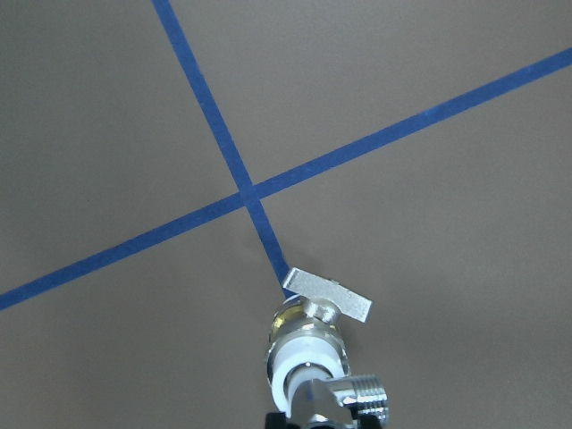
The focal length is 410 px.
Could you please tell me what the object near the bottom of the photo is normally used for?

It looks like a valve, which is normally used to turn the flow of a liquid or gas on and off.

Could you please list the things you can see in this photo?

I can see a valve-like fitting with a flat handle and a ridged silver end, a brownish-grey surface and crossing blue lines.

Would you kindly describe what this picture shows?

A metal and white valve-like fitting with a flat pale handle is seen on a plain brownish-grey surface, where two blue lines cross.

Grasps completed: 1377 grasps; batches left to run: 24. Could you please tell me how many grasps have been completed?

1377 grasps

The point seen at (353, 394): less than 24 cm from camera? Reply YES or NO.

YES.

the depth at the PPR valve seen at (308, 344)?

19 cm.

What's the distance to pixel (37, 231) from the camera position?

27 cm.

